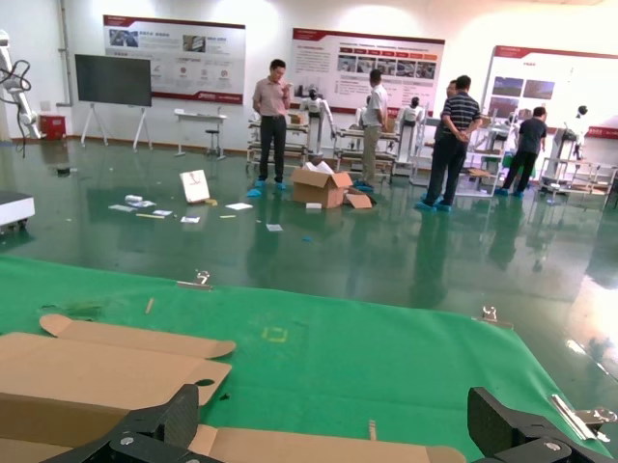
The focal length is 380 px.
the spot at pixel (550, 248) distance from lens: 11.0 feet.
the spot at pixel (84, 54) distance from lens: 17.9 feet.
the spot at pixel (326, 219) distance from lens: 12.7 feet.
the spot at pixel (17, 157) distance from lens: 16.7 feet.
